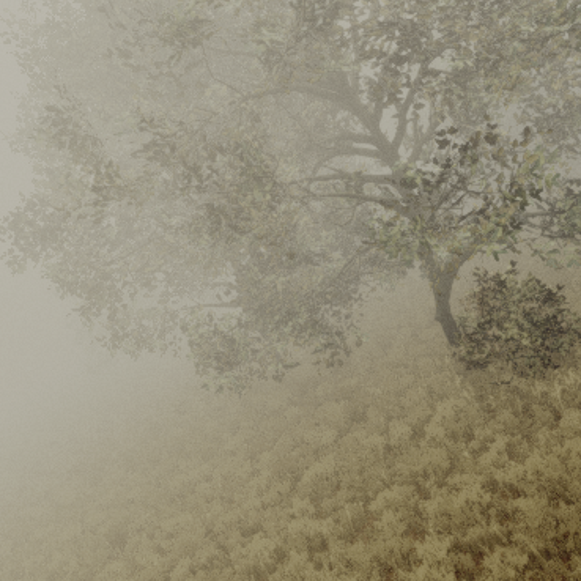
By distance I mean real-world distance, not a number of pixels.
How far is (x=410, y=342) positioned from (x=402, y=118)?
7799mm

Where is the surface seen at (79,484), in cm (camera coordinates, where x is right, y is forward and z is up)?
(-743, 1811, -676)

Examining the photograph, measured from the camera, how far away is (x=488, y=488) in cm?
807

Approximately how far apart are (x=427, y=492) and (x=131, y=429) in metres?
15.7

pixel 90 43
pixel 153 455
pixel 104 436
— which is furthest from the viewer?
pixel 104 436

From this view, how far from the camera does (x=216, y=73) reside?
15.6m

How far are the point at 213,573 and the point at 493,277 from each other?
8.13 meters

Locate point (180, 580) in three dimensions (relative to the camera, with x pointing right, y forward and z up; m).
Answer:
(-2.00, 9.43, -5.22)

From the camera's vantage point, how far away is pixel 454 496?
7.80 meters

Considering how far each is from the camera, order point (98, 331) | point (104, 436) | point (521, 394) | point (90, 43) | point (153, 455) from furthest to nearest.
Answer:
point (98, 331), point (104, 436), point (153, 455), point (90, 43), point (521, 394)

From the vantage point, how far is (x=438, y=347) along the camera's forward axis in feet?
50.2

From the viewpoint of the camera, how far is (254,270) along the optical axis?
1562cm

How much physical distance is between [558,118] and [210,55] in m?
10.7

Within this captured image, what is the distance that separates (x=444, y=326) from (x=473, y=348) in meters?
2.59

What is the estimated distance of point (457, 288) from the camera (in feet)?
69.8

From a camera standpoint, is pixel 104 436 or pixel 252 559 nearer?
pixel 252 559

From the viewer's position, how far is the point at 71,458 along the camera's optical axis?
22.1 meters

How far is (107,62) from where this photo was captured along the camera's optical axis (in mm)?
16981

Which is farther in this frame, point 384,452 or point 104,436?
point 104,436

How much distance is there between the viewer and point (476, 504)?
25.3ft

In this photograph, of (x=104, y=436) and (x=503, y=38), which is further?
(x=104, y=436)
